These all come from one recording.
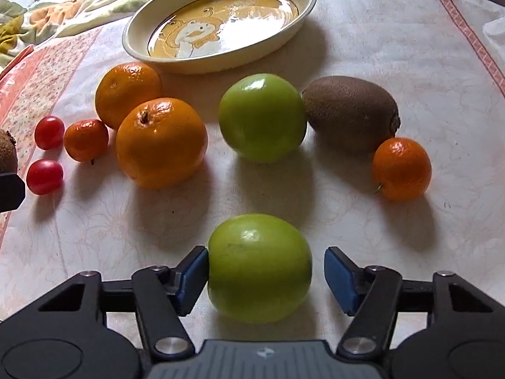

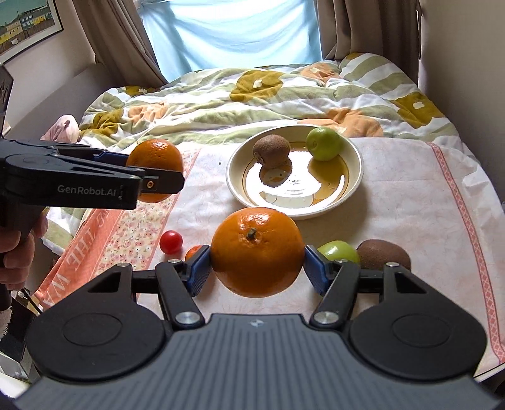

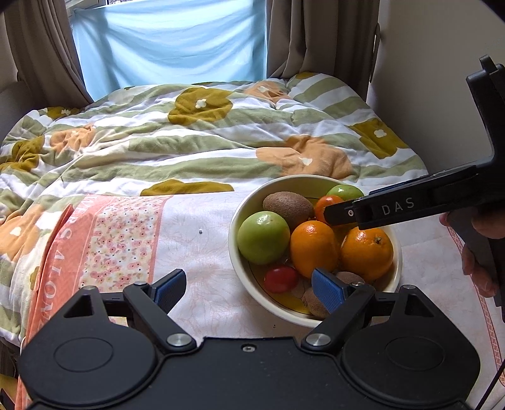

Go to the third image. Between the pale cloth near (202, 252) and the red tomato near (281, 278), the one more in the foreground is the red tomato.
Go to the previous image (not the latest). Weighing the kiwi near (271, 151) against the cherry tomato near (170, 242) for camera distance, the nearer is the cherry tomato.
